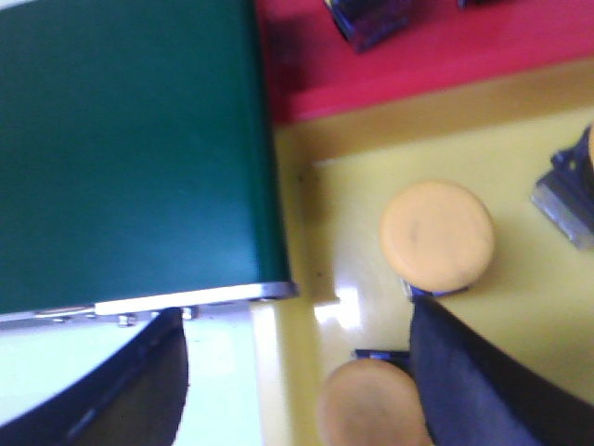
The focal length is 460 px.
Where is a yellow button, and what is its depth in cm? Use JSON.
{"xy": [436, 229], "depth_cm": 15.4}
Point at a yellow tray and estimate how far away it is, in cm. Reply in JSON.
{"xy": [487, 137], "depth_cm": 23.1}
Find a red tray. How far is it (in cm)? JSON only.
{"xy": [450, 46], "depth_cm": 24.1}
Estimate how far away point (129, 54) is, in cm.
20.7
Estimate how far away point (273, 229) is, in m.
0.18
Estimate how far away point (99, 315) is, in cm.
18.7
